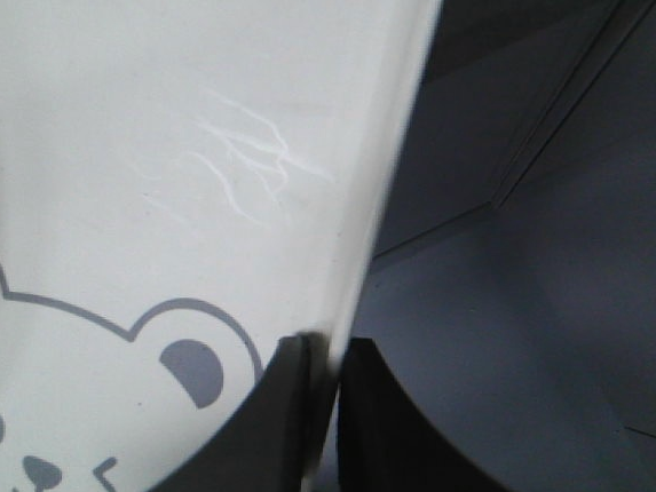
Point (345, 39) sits 11.2cm from the camera.
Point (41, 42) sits 12.7cm from the camera.
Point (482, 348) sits 107.8cm from the camera.
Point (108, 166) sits 13.0cm from the camera.
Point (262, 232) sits 12.3cm from the camera.
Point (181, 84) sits 12.2cm from the camera.
